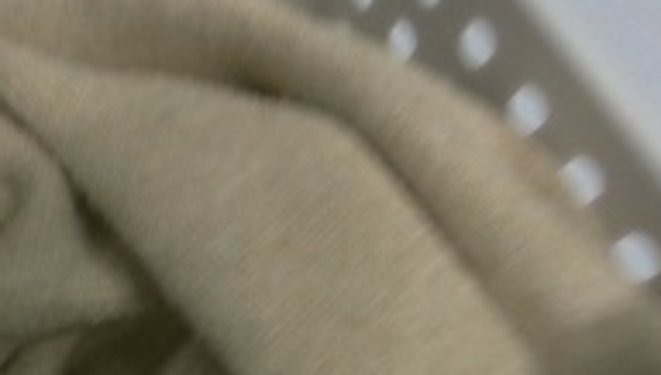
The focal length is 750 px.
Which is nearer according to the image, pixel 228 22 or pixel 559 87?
pixel 228 22

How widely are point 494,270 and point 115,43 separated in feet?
0.207

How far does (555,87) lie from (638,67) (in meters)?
0.129

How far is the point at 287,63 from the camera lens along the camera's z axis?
0.109 meters

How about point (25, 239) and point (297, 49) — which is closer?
point (25, 239)

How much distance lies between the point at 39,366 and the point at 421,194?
58 mm

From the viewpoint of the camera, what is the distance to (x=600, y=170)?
0.127m

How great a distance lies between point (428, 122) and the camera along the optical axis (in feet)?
0.356

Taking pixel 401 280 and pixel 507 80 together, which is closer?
pixel 401 280

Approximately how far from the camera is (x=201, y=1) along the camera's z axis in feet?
0.350

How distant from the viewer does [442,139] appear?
10.8 centimetres

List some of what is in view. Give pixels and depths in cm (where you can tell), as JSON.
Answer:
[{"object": "crumpled beige cloth", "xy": [201, 325]}, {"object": "white perforated basket", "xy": [528, 101], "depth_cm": 13.4}]

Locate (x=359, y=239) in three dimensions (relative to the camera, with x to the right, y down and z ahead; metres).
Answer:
(0.004, 0.007, 0.099)

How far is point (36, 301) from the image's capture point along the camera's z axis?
8.9cm

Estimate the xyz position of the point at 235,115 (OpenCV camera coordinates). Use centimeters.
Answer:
(-1.3, -1.0, 10.2)

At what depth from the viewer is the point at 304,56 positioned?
0.109 m

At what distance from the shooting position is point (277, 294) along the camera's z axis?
0.096m
